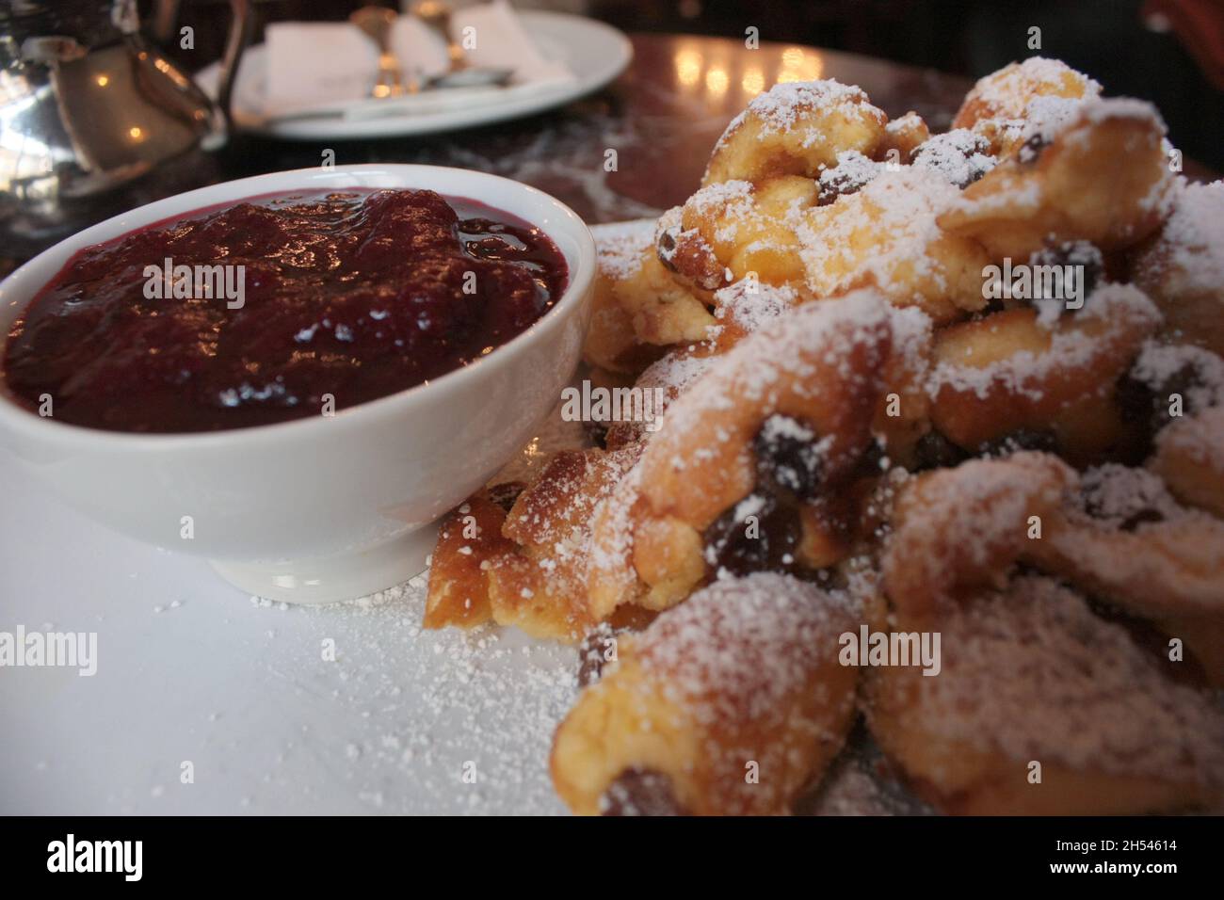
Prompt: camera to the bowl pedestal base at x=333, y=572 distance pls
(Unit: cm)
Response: 24.1

